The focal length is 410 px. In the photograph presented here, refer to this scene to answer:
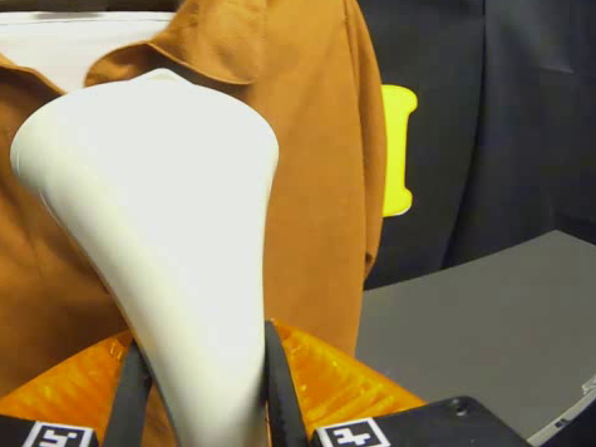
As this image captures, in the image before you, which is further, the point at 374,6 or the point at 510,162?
the point at 510,162

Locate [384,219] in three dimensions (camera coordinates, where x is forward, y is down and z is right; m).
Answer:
(0.954, -0.006, 0.204)

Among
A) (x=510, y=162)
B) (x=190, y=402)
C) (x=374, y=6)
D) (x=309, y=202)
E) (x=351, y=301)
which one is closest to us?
(x=190, y=402)

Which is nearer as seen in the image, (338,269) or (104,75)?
(104,75)

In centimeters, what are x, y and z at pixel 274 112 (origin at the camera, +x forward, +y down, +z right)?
(23.6, -7.5, -1.3)

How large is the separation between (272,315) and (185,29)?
210mm

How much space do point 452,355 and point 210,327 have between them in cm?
34.2

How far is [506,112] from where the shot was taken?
3.060 feet

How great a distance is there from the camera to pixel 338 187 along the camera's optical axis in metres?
0.271

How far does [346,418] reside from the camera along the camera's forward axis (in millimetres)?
92

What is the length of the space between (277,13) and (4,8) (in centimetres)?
16.8

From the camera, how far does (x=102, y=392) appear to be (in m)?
0.096

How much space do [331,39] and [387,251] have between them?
0.789m

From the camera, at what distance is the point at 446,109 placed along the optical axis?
89.8cm

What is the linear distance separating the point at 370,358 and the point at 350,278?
0.144 metres

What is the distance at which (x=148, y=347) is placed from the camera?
116 mm

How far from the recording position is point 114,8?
0.604 ft

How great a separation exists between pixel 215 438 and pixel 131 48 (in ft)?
0.665

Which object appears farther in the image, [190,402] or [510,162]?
[510,162]

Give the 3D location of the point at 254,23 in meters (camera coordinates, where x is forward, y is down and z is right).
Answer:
(0.208, -0.130, -0.021)

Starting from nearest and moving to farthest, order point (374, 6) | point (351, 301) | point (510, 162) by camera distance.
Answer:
point (351, 301)
point (374, 6)
point (510, 162)

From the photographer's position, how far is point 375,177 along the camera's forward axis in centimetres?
29.7

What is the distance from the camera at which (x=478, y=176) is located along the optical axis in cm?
101.6
